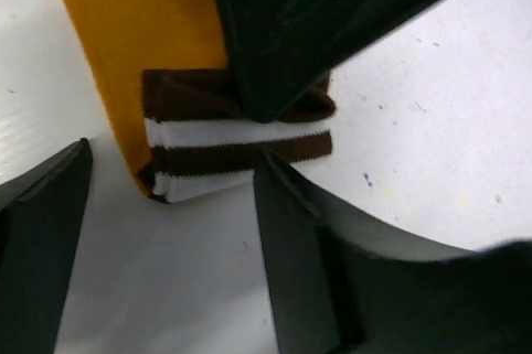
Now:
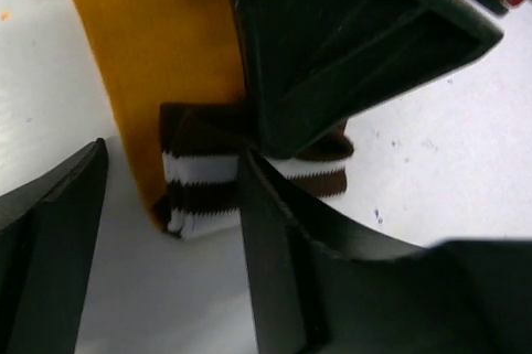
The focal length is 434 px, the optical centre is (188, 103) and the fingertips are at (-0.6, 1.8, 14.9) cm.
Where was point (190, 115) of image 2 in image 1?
[169, 79]
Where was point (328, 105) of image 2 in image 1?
[307, 61]
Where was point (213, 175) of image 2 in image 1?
[197, 139]
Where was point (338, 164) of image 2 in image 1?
[322, 126]
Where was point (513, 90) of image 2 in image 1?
[501, 52]
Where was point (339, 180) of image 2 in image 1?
[324, 142]
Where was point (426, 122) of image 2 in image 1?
[413, 86]
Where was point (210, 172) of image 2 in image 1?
[194, 136]
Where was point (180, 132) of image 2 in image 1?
[161, 96]
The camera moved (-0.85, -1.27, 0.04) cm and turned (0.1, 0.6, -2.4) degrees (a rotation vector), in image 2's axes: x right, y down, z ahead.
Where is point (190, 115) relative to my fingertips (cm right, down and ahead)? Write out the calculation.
In image 1: (169, 79)
Lens distortion: small
With the camera's turn undone = (169, 79) rotated by (-0.1, -0.6, 2.4) degrees = (165, 79)
Disparity in y = 79 - 115 = -36 px
Pixels from centre = 79 - 103 = -24 px
Depth = (focal length * move down - pixels from centre * move ahead) / disparity = (434 * (-1.27) - (-24) * 0.04) / (-36) = (-551.18 - (-0.96)) / (-36) = -550.22 / (-36) = 15.3 cm
Right of the camera = (x - centre x) * depth / focal length = (190 - 188) * 15.3 / 434 = 0.1 cm
Down from the camera = (y - centre y) * depth / focal length = (115 - 103) * 15.3 / 434 = 0.4 cm
From the fingertips = (right, down, depth) - fingertips = (0.1, 0.4, 15.3) - (-0.6, 1.8, 14.9) = (0.7, -1.4, 0.4) cm
Between the fingers? maybe
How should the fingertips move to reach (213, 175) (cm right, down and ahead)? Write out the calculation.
In image 1: (197, 139)
Lens distortion: small
With the camera's turn undone = (197, 139) rotated by (-0.1, -0.6, 2.4) degrees = (191, 140)
Disparity in y = 140 - 175 = -35 px
Pixels from centre = 140 - 103 = 37 px
Depth = (focal length * move down - pixels from centre * move ahead) / disparity = (434 * (-1.27) - 37 * 0.04) / (-35) = (-551.18 - 1.48) / (-35) = -552.66 / (-35) = 15.8 cm
Right of the camera = (x - centre x) * depth / focal length = (213 - 188) * 15.8 / 434 = 0.9 cm
Down from the camera = (y - centre y) * depth / focal length = (175 - 103) * 15.8 / 434 = 2.6 cm
From the fingertips = (right, down, depth) - fingertips = (0.9, 2.6, 15.8) - (-0.6, 1.8, 14.9) = (1.5, 0.8, 0.9) cm
Between the fingers? maybe
